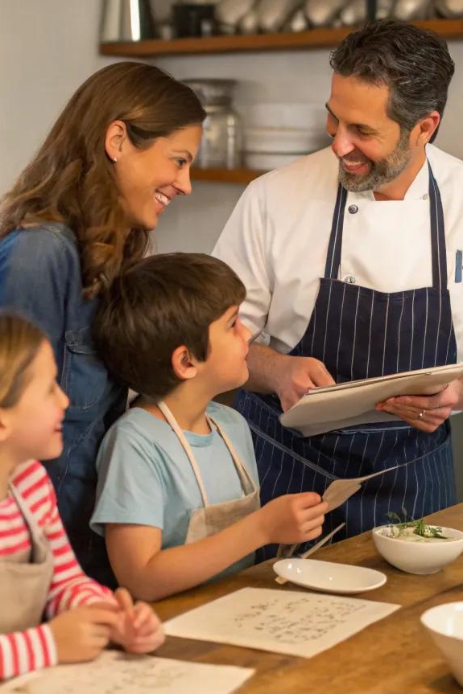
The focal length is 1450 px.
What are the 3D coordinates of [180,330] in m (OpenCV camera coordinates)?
(-0.08, -0.03, 2.28)

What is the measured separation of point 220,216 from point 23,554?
4136 mm

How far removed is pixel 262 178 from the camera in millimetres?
3063

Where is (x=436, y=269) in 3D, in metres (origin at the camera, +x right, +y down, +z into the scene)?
(0.42, -0.16, 2.94)

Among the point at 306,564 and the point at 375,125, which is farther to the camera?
the point at 375,125

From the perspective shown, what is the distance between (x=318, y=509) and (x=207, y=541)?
167 millimetres

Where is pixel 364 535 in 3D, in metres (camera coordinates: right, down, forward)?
(0.23, 0.33, 2.51)

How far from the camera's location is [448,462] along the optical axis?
2.99 metres

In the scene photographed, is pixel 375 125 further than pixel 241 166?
No

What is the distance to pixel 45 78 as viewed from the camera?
5.64m

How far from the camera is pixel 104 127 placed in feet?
7.55

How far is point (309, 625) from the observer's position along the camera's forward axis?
6.47ft

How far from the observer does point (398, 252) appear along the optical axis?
2.94 meters

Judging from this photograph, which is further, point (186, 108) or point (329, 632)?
point (186, 108)

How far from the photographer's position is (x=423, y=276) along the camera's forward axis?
295 cm

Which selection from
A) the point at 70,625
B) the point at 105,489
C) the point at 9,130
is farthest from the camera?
the point at 9,130

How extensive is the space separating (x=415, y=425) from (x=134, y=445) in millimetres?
677

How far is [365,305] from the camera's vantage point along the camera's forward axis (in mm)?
2902

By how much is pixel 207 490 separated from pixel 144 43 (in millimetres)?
3720

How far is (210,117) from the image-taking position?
5477 mm

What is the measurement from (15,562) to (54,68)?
160 inches

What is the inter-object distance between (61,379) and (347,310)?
32.1 inches

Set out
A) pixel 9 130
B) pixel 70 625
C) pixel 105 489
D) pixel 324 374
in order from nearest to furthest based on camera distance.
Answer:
pixel 70 625 → pixel 105 489 → pixel 324 374 → pixel 9 130
